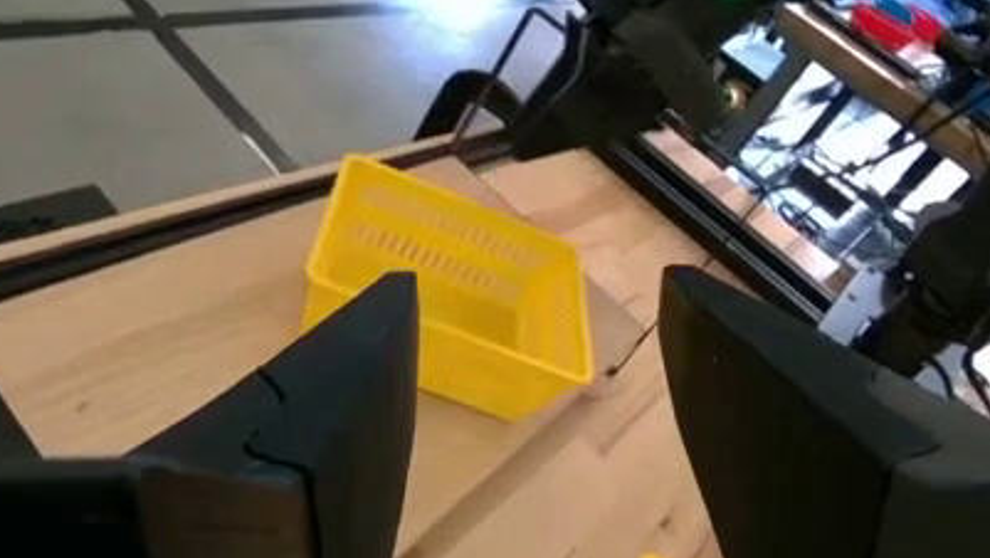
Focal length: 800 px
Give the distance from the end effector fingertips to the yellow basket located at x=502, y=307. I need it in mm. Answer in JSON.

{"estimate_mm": 401}

